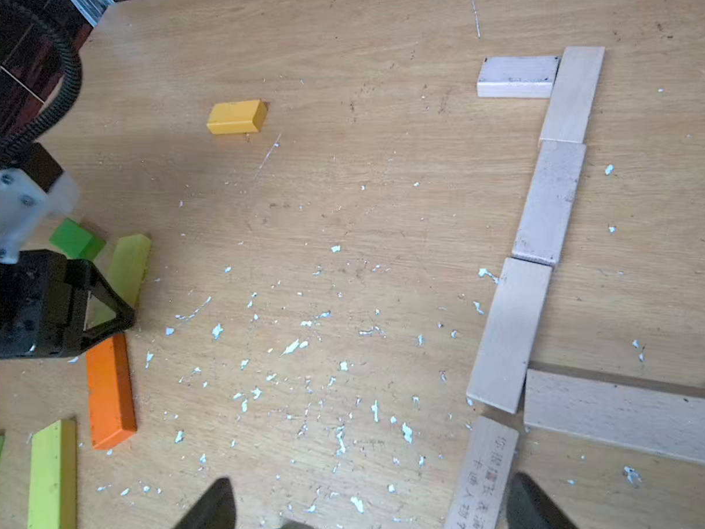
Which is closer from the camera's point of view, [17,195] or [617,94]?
[17,195]

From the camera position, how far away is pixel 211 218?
38.4cm

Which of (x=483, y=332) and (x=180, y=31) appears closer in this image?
(x=483, y=332)

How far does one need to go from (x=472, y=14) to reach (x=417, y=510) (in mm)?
407

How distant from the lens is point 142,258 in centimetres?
38.5

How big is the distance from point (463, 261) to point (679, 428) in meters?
0.147

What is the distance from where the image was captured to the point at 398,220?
0.314 meters

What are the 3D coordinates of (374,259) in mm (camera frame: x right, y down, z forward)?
(18, -3, 305)

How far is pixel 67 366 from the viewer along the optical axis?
0.363m

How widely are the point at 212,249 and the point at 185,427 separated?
146mm

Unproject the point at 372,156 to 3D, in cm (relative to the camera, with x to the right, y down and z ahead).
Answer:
(1.9, -9.0, 35.1)

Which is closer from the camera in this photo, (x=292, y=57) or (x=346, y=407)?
(x=346, y=407)

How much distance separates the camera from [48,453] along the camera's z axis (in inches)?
12.22

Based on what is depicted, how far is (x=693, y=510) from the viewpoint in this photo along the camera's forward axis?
0.613 ft

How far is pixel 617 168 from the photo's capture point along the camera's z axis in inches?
10.74

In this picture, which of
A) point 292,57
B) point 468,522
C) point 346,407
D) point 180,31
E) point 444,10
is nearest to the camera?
point 468,522

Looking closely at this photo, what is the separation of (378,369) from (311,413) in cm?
5.5

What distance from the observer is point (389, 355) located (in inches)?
10.61

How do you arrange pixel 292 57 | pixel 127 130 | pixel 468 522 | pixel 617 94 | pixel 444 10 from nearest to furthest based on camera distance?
pixel 468 522, pixel 617 94, pixel 444 10, pixel 292 57, pixel 127 130

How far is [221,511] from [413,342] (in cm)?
19.6

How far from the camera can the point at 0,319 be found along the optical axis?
24.8 cm

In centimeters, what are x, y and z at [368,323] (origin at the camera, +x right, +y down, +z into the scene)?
(1.2, 4.1, 28.5)

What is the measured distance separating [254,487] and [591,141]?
0.334 meters
